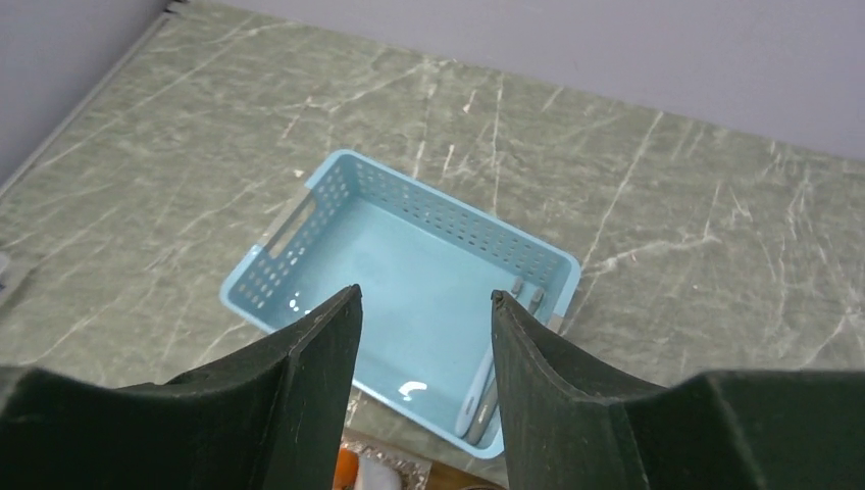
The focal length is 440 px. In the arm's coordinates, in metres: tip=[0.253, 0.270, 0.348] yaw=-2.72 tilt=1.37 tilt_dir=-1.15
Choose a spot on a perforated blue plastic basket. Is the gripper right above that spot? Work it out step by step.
Perforated blue plastic basket: at (370, 230)
Spot straight below the gripper: (438, 421)
Gap right in the image ≈ -0.084 m
Gap up in the image ≈ 0.216 m
Image right, in the arm's axes = (cos(yaw), sin(yaw)) = (cos(-2.72), sin(-2.72)) = (-0.912, -0.409)
Image up, in the arm's axes = (-sin(yaw), cos(yaw)) = (0.409, -0.912)
Move = gap right × image right + gap up × image up = -0.084 × (-0.912, -0.409) + 0.216 × (0.409, -0.912) = (0.165, -0.163) m
Target = tip + move = (0.253, 0.270) + (0.165, -0.163) = (0.418, 0.107) m
Length of the move = √(0.165² + (-0.163)²) = 0.232 m
Lined up (within 0.02 m)? 0.232 ≥ 0.02, so no
